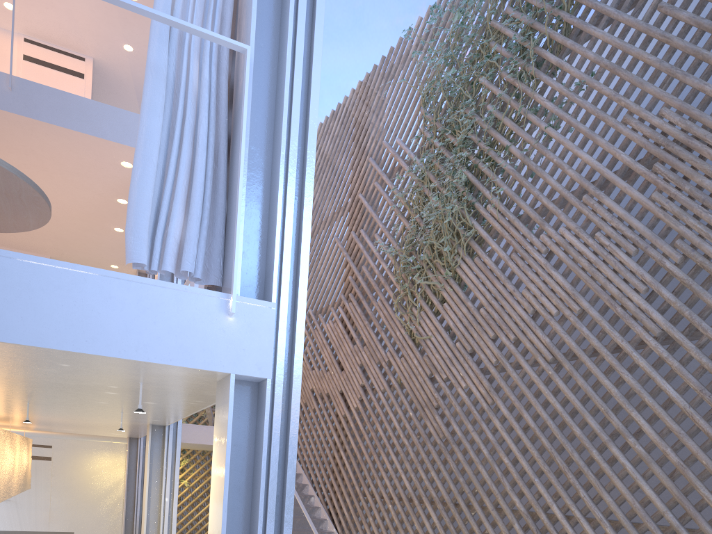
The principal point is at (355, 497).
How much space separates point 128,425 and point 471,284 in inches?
80.8

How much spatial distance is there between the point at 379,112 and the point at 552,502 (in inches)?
134

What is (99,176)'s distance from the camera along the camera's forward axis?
3090 mm

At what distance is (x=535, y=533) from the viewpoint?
2762 millimetres

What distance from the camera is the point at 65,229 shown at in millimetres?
3843

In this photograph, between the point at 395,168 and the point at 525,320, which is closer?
the point at 525,320

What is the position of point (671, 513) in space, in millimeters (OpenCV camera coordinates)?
(1218, 64, 2211)

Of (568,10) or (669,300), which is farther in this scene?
(568,10)

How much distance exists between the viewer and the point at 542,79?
284cm

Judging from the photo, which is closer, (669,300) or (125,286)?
(125,286)

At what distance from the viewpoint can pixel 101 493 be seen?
20.6ft

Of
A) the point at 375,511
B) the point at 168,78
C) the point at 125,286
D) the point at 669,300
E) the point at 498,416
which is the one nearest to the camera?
the point at 125,286

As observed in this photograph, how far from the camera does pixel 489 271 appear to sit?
122 inches

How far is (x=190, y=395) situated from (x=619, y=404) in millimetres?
1818

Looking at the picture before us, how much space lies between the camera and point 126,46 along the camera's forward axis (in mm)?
3726

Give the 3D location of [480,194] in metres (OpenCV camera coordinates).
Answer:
(0.77, -1.86, 3.52)

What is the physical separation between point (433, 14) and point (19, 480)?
13.5 feet

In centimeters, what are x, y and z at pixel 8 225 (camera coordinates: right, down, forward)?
(-105, -82, 173)

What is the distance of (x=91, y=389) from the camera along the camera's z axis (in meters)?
1.64

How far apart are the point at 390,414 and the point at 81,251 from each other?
261 cm

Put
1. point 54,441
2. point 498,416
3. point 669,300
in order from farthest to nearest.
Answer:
1. point 54,441
2. point 498,416
3. point 669,300

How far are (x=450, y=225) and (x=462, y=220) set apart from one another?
73 mm

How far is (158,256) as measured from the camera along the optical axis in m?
1.25
